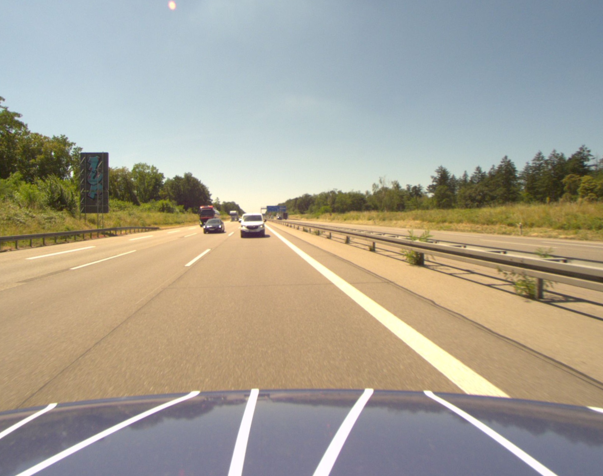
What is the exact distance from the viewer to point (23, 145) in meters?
52.2

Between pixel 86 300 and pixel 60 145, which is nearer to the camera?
pixel 86 300

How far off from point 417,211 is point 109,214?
48.7m

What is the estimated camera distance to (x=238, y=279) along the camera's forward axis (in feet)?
29.0

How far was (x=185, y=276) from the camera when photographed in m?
9.11

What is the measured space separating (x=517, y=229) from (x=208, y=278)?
115 ft

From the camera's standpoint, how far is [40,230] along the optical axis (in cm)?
2266

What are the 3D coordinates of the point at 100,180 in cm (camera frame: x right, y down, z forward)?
(-2134, -602, 3262)

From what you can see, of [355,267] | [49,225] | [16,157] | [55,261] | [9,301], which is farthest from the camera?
[16,157]

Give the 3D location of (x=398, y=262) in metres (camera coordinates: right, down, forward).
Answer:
(3.08, 0.79, 11.84)

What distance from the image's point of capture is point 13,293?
7.14 metres

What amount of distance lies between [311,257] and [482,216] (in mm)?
35109

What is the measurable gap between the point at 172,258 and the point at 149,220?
128 ft

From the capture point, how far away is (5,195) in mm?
28676

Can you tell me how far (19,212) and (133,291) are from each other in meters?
24.4

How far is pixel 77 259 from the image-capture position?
13.3 meters

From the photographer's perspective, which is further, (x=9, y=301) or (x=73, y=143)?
(x=73, y=143)

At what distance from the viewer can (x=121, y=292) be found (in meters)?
7.29

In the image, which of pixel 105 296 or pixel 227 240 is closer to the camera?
pixel 105 296

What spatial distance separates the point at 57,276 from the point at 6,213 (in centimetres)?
1823

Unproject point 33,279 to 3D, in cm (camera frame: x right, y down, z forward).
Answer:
(-780, 123, 885)

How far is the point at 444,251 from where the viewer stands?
8378mm

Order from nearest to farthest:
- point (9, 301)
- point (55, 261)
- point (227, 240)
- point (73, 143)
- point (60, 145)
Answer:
point (9, 301) → point (55, 261) → point (227, 240) → point (60, 145) → point (73, 143)
